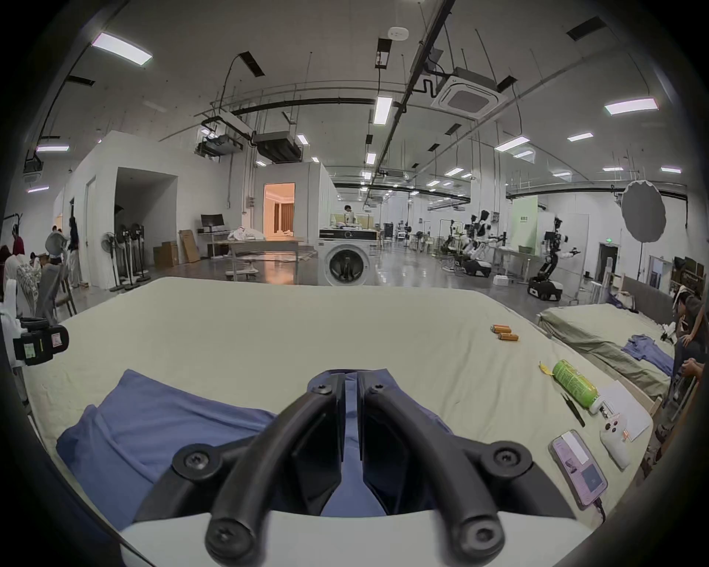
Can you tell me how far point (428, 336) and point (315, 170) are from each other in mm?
6990

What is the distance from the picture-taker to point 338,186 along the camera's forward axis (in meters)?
7.737

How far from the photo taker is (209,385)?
0.323 metres

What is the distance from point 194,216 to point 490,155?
9.373 metres

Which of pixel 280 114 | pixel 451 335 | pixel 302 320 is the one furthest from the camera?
pixel 280 114

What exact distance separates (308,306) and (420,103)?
731.3 centimetres

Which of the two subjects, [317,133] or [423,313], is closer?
[423,313]

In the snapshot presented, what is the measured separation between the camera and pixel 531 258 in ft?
11.927

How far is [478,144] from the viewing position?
520.3 cm

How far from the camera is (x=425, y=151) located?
7442mm

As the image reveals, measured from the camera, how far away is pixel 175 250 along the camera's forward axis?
3.956 m

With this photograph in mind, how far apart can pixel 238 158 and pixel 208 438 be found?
748.5 centimetres

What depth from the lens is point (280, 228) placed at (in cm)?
716.0

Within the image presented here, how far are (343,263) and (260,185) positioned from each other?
19.477ft

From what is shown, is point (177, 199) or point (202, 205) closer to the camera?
point (177, 199)

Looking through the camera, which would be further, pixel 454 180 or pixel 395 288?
pixel 454 180

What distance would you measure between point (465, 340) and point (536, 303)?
338.5 cm

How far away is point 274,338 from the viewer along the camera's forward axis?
1.743 feet

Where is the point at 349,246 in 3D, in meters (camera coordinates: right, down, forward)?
(-0.057, -0.371, 2.034)

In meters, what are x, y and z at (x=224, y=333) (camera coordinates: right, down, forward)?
(-0.379, 0.143, 0.526)

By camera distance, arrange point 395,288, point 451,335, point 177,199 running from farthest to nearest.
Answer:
point 177,199 > point 395,288 > point 451,335

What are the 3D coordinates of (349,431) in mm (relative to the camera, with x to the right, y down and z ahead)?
(-8, 230, 276)

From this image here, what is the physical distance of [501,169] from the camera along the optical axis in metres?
5.299
